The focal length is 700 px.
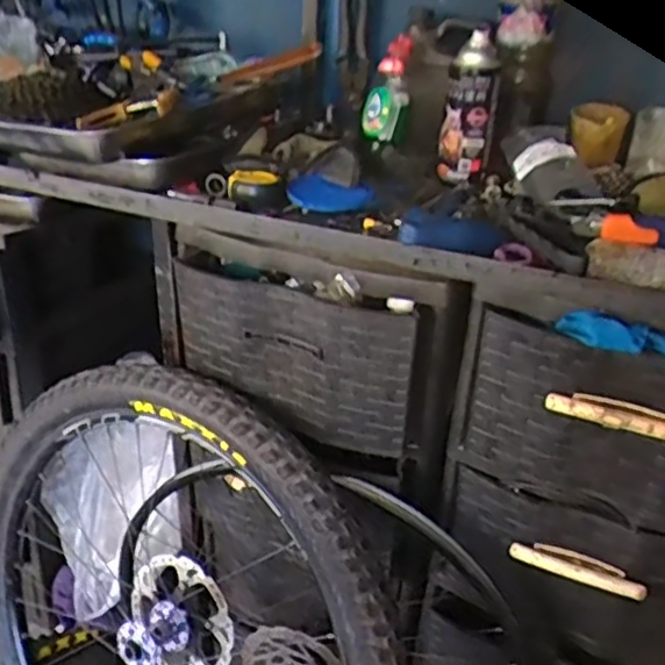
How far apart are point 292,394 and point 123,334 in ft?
1.81

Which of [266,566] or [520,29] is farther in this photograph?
[266,566]

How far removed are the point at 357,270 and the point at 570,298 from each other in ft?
0.69

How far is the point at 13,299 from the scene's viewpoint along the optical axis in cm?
101.3

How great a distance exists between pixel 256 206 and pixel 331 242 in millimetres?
141

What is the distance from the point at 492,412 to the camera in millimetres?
749

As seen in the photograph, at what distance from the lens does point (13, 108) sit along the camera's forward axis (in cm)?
79.4

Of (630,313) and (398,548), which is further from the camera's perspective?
(398,548)

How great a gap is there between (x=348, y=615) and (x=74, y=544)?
0.53m

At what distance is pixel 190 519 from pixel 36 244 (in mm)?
520

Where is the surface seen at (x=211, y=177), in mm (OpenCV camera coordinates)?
(-145, -185, 836)

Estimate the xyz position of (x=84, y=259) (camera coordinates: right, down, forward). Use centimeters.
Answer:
(-41.9, -12.3, 118.5)

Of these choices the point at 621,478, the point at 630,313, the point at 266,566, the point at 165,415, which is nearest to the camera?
the point at 630,313

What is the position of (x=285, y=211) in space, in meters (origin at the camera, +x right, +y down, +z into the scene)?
(-0.054, -0.140, 0.807)

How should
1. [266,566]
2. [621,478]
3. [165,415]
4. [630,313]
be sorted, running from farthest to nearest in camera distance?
1. [266,566]
2. [165,415]
3. [621,478]
4. [630,313]

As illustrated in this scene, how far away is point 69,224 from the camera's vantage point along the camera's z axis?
3.751 ft

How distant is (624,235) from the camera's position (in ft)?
2.14

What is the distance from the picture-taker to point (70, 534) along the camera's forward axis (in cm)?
105.9

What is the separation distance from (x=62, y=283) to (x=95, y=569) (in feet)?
1.57

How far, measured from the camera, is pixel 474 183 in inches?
34.99

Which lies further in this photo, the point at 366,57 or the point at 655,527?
the point at 366,57

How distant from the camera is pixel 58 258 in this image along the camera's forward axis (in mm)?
1181

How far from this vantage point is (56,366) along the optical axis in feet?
4.14
